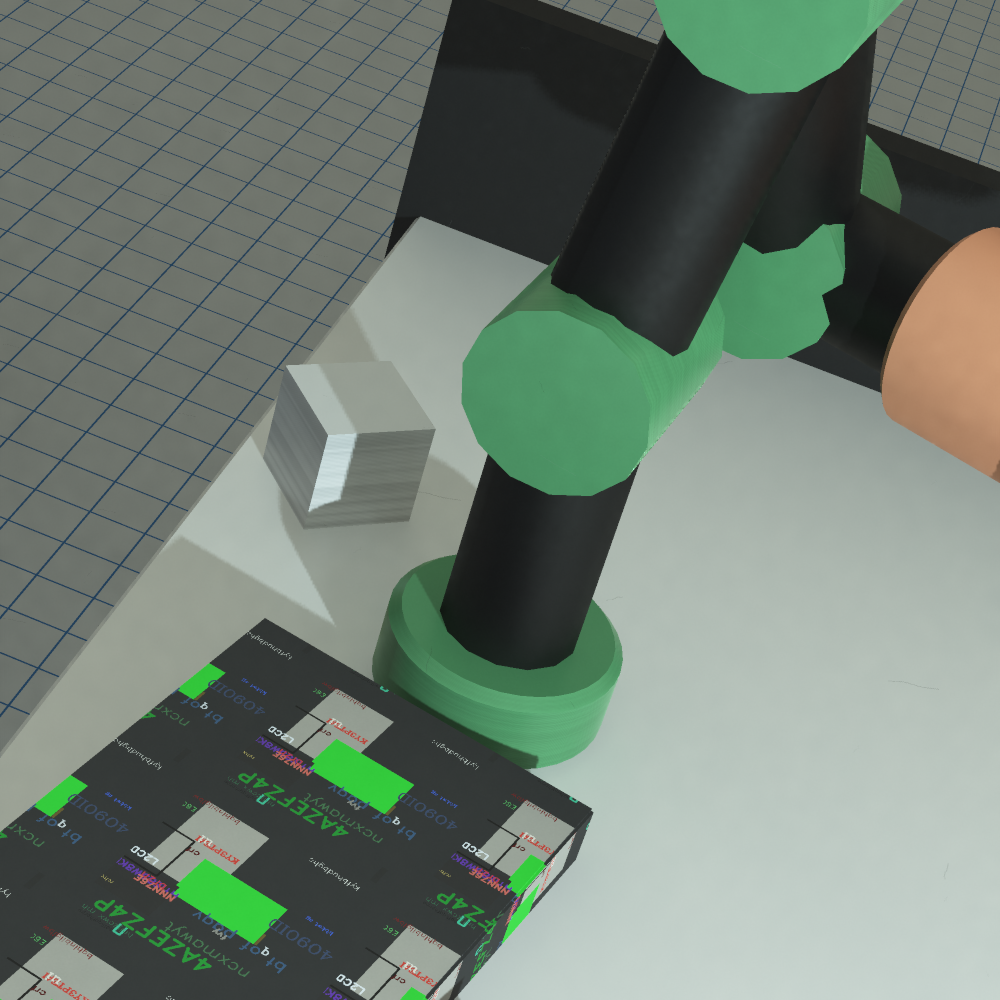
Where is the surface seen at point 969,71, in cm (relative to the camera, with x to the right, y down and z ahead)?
(63.7, -58.2, 335.5)

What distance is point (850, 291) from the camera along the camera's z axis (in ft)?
2.74

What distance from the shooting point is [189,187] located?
2.58 metres

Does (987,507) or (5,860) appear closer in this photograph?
(5,860)

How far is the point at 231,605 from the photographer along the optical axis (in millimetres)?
916

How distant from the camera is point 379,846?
0.80 m

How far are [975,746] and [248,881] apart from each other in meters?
0.33

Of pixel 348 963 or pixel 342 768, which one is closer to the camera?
pixel 348 963

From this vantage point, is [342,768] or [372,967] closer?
[372,967]

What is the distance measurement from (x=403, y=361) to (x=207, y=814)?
33.5 centimetres

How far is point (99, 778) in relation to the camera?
2.598 feet

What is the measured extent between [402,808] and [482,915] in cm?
5.0

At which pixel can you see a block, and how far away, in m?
[348, 444], 0.946 m

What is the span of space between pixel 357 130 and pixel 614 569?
1845mm

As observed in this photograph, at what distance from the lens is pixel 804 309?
2.775 feet

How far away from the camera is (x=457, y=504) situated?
1004mm

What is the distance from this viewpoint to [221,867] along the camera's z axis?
0.77 metres

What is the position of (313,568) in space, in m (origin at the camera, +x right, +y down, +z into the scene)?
(-0.071, 0.026, 0.946)
